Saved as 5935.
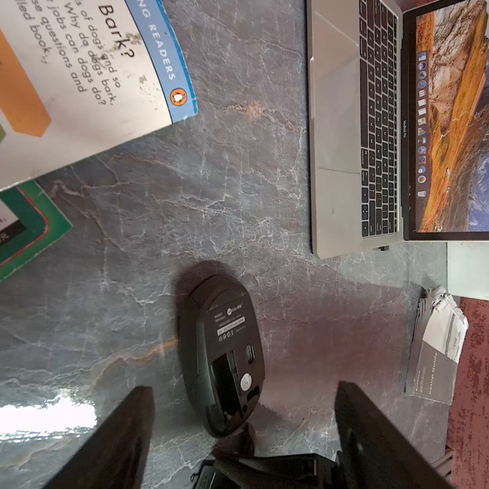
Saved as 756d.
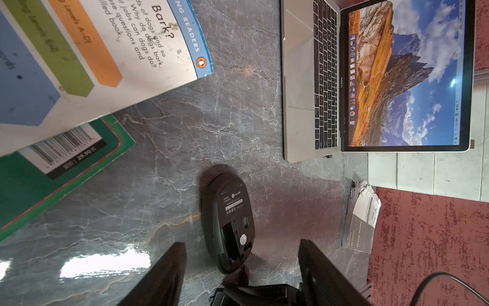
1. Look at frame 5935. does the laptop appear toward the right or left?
Right
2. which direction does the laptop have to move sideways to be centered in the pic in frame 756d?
Left
